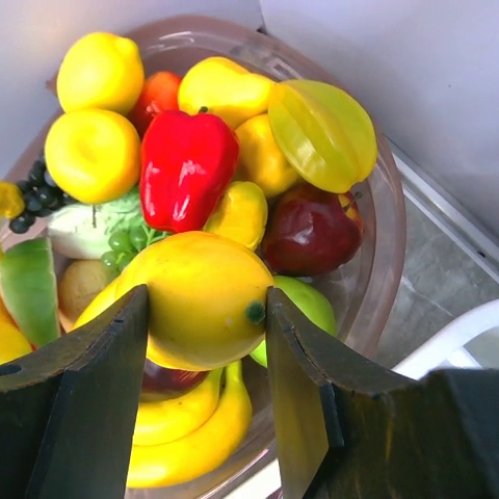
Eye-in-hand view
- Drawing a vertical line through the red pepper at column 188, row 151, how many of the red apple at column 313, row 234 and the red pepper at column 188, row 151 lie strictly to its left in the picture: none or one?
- None
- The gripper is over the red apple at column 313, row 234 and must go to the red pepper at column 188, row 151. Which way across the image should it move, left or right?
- Left
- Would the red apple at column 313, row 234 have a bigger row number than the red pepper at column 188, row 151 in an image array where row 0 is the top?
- Yes
